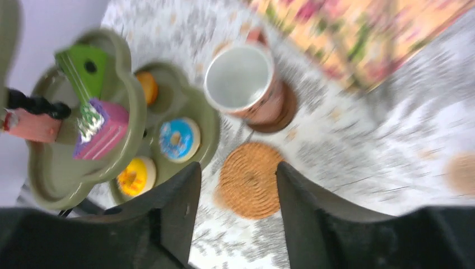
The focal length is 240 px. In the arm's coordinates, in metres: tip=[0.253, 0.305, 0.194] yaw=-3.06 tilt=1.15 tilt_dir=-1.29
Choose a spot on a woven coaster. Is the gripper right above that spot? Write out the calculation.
Woven coaster: at (249, 179)
Going straight down, the gripper lands at: (300, 181)
Gap right in the image ~ -0.071 m
Gap up in the image ~ 0.005 m
Image right, in the arm's axes = (cos(yaw), sin(yaw)) = (cos(-3.06), sin(-3.06)) = (-0.997, -0.082)
Image up, in the arm's axes = (-sin(yaw), cos(yaw)) = (0.082, -0.997)
Move = gap right * image right + gap up * image up = -0.071 * (-0.997, -0.082) + 0.005 * (0.082, -0.997) = (0.071, 0.001) m
New position = tip + move = (0.253, 0.305) + (0.071, 0.001) = (0.324, 0.306) m
Length of the move = sqrt(0.071**2 + 0.001**2) = 0.071 m
Lined up (within 0.02 m)? 0.071 >= 0.02, so no
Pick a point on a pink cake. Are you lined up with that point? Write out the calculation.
Pink cake: at (103, 132)
Going straight down, the gripper lands at: (300, 181)
Gap right in the image ~ -0.168 m
Gap up in the image ~ 0.048 m
Image right, in the arm's axes = (cos(yaw), sin(yaw)) = (cos(-3.06), sin(-3.06)) = (-0.997, -0.082)
Image up, in the arm's axes = (-sin(yaw), cos(yaw)) = (0.082, -0.997)
Move = gap right * image right + gap up * image up = -0.168 * (-0.997, -0.082) + 0.048 * (0.082, -0.997) = (0.171, -0.034) m
New position = tip + move = (0.253, 0.305) + (0.171, -0.034) = (0.424, 0.271) m
Length of the move = sqrt(0.171**2 + (-0.034)**2) = 0.174 m
Lined up (within 0.02 m)? 0.174 >= 0.02, so no
